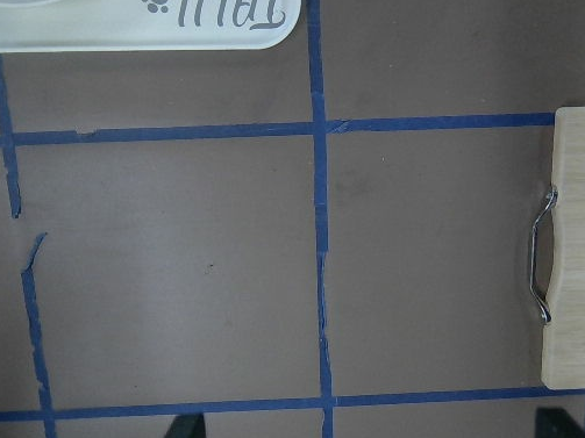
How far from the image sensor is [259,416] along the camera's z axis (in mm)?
479

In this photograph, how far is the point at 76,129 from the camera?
0.437m

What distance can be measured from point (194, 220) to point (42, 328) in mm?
159

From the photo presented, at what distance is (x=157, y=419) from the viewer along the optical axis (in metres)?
0.481

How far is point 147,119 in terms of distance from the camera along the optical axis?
434 millimetres

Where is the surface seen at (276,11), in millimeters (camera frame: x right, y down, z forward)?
(-12, -158, 414)

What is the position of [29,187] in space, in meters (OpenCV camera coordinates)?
(-0.209, -0.025, 0.446)

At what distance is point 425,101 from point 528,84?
3.26 inches

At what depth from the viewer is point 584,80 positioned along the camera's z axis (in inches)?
16.39

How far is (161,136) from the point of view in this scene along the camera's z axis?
1.432ft

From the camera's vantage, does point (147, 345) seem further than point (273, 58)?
Yes

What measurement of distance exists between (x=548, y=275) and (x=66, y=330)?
1.340 feet

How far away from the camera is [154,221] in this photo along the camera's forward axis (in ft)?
1.471

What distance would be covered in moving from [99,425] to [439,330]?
0.308m

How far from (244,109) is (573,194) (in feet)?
0.884

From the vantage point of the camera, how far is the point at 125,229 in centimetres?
45.0

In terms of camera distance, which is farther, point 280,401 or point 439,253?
point 280,401

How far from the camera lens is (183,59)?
0.425 m

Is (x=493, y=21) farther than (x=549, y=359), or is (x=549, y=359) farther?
(x=549, y=359)

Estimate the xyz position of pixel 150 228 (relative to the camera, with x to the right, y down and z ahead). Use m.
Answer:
(-0.115, 0.008, 0.449)

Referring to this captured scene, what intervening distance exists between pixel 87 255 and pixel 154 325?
0.262 ft
